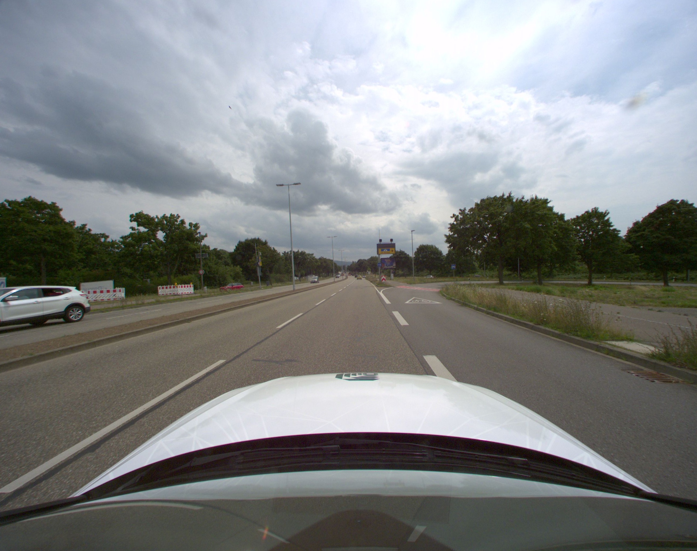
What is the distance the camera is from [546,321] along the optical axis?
7.08m

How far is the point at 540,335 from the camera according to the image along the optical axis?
20.5ft

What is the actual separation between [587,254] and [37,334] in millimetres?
60569

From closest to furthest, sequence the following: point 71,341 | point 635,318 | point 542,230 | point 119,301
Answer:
point 71,341, point 635,318, point 119,301, point 542,230

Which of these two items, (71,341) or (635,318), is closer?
(71,341)

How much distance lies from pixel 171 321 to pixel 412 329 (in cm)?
775

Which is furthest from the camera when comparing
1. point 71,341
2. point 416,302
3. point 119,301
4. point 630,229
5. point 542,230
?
point 630,229

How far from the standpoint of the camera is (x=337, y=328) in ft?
24.6

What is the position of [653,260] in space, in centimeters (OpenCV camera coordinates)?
(4763, -206, 4141)

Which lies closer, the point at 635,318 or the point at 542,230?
the point at 635,318

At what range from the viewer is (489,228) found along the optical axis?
118 ft

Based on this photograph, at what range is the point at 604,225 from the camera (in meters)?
45.2

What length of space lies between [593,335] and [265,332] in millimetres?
7735

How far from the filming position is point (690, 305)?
28.9 ft

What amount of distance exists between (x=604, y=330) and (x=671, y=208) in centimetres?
5779

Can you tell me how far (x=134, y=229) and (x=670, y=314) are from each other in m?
49.8

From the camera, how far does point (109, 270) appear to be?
4232 centimetres

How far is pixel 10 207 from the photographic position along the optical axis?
28171 mm

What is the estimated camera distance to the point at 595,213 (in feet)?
144

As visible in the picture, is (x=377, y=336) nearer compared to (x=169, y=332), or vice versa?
(x=377, y=336)

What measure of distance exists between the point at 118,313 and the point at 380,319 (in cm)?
1506

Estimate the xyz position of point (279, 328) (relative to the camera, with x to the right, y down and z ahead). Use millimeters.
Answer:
(-2176, 1574, 7689)

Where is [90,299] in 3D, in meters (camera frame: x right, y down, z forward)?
(-11.49, 1.11, 11.40)
